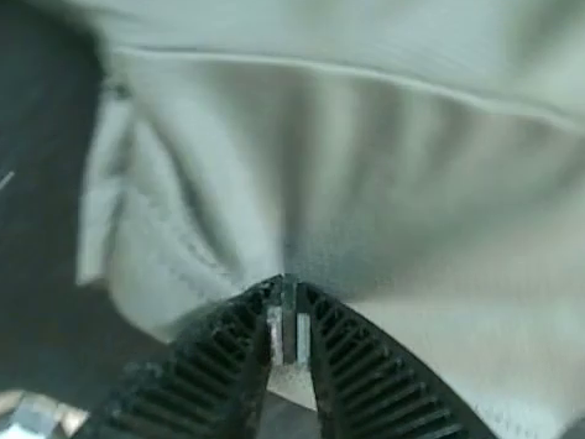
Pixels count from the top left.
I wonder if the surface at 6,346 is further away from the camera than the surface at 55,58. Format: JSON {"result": true}
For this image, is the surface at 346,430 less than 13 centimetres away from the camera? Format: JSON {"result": true}
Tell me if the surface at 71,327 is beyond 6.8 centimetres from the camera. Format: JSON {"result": true}
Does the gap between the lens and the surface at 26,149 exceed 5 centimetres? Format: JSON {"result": true}
